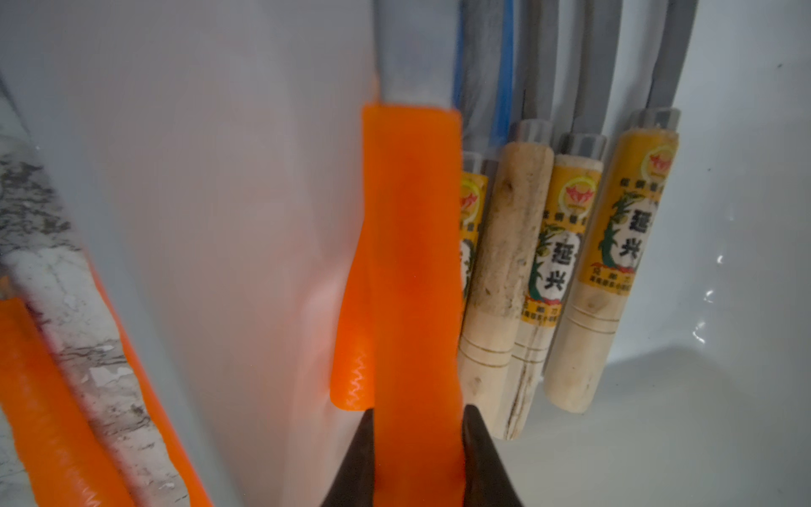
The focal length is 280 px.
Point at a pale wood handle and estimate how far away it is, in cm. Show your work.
Position in the image: (513, 219)
Endpoints: (473, 275), (526, 286)
Apparent size = √((526 - 473)² + (286 - 275)²) = 54 px
Actual size ≈ 2.1 cm
Distance from the camera = focal length · actual size / apparent size = 280 · 2.1 / 54 = 10.9 cm
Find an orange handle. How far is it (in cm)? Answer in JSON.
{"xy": [74, 476], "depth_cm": 12.6}
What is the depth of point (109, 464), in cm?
13.5
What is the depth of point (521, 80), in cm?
10.9
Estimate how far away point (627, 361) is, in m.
0.165
